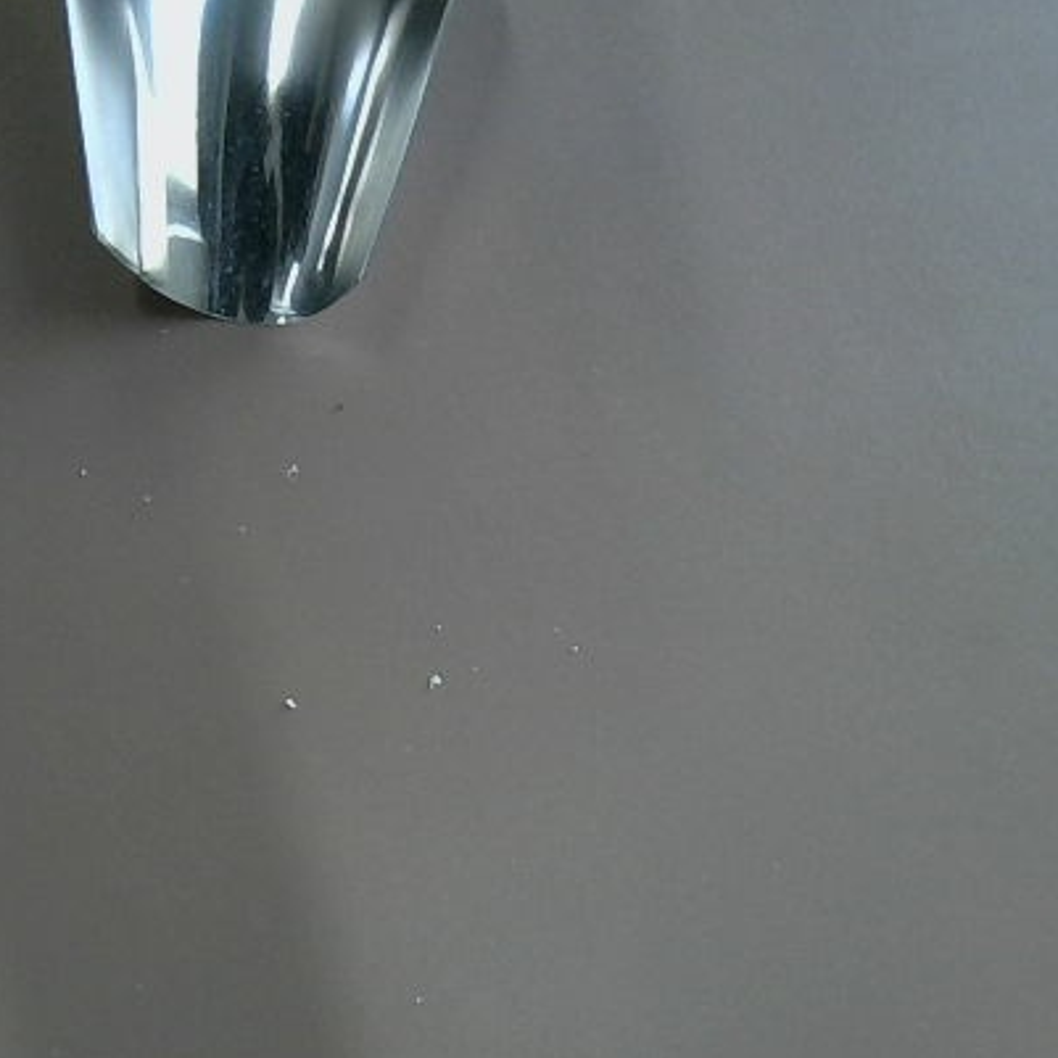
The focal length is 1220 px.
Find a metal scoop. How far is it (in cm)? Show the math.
Position in the image: (254, 114)
Edge pixels: (80, 126), (415, 126)
Apparent size = 415 - 80 = 335 px
Real size ≈ 8.1 cm
Depth = focal length × real size / apparent size = 1220 × 8.1 / 335 = 29.5 cm
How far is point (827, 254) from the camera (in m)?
0.316
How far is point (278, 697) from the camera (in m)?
0.329
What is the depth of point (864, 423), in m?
0.318
